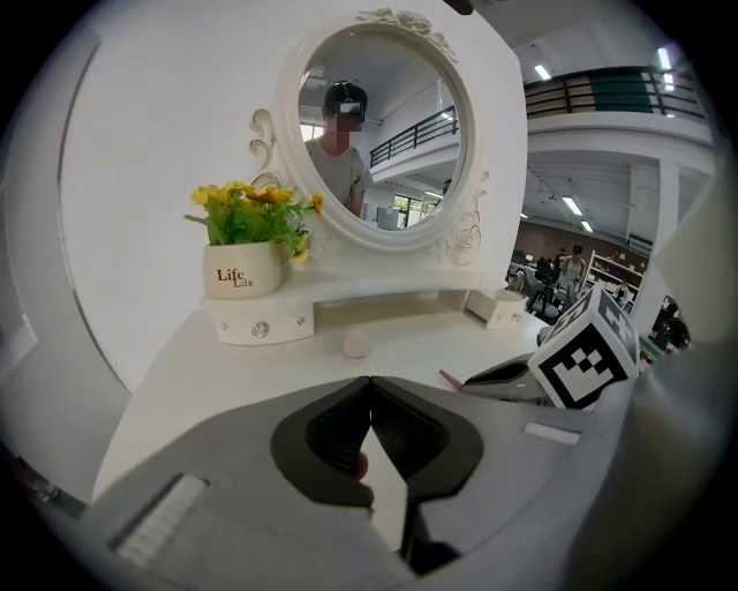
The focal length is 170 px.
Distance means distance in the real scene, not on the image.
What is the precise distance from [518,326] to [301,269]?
58.5cm

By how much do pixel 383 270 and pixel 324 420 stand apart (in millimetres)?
386

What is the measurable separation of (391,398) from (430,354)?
0.235 meters

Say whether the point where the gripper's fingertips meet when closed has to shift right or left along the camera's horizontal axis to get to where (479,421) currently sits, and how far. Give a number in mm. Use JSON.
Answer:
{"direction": "right", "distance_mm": 36}

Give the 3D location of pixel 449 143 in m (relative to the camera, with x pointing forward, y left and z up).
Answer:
(2.781, -1.704, 3.161)

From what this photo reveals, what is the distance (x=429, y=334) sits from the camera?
34.7 cm

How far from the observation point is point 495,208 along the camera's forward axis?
0.488m

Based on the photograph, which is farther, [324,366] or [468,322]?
[468,322]

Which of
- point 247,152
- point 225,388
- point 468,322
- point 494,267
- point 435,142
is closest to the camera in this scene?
point 225,388

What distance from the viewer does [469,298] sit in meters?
0.437

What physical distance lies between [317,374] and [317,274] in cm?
20.6

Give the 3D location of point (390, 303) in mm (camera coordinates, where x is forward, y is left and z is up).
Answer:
(460, -60, -24)

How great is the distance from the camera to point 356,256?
392 millimetres

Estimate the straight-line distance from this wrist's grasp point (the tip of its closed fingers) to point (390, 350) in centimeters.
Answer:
19.2

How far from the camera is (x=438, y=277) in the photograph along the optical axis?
1.384 ft

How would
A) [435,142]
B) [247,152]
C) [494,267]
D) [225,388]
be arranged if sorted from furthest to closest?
1. [435,142]
2. [494,267]
3. [247,152]
4. [225,388]

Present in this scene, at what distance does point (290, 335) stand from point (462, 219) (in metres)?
0.527

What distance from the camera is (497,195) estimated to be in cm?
47.2

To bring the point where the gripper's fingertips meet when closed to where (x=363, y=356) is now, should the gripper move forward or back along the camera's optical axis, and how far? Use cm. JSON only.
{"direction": "forward", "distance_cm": 16.4}

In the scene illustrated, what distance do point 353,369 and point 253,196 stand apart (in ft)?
0.936

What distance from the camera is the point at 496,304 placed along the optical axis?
35.2 centimetres

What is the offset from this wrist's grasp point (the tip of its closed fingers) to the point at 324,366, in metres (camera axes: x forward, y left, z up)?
(0.136, 0.073, -0.056)

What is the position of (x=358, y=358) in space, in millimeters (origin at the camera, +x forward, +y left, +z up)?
(269, 16, -103)

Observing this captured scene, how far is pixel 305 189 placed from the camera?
11.30 inches

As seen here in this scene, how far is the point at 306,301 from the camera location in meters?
0.258

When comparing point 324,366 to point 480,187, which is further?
point 480,187
